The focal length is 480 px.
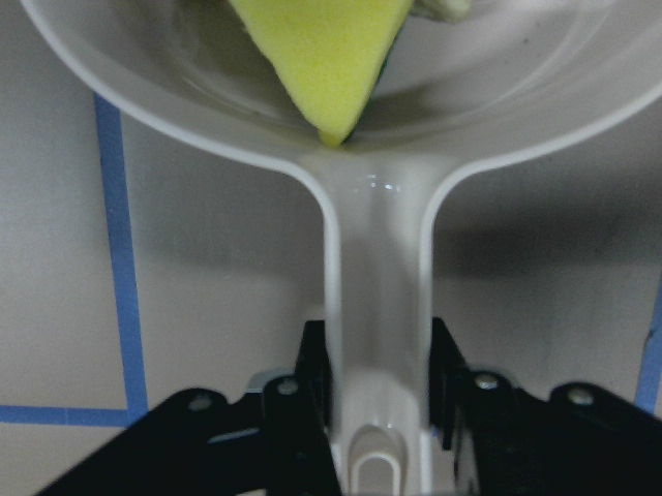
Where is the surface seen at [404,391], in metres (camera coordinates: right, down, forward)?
(0.021, 0.043, 0.144)

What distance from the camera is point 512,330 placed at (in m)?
0.210

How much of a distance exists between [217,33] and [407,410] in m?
0.143

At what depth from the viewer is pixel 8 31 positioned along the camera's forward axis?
7.54 inches

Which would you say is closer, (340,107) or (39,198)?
(340,107)

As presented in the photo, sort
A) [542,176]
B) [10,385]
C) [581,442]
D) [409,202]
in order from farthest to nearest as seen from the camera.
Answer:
1. [10,385]
2. [542,176]
3. [409,202]
4. [581,442]

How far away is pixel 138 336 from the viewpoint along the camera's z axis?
0.218 metres

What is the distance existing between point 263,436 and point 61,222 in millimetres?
156

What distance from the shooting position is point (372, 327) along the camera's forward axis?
147 millimetres

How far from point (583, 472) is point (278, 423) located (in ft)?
0.201

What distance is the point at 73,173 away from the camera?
203 mm

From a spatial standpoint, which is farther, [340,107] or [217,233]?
[217,233]

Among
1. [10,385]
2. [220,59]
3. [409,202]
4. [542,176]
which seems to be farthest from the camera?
[10,385]

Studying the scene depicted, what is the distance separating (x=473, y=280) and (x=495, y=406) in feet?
0.367

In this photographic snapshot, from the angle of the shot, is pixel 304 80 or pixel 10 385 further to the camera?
pixel 10 385

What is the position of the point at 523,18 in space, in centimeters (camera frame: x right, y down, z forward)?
(6.8, -8.3, 17.2)

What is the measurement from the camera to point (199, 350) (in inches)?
8.55

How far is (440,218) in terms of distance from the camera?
0.664ft

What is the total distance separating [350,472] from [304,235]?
0.098 metres

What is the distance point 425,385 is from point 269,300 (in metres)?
0.093

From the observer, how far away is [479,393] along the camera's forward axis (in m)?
0.105

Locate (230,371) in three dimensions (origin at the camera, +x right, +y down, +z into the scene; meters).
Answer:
(-0.048, 0.057, 0.220)

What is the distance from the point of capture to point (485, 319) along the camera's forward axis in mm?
209
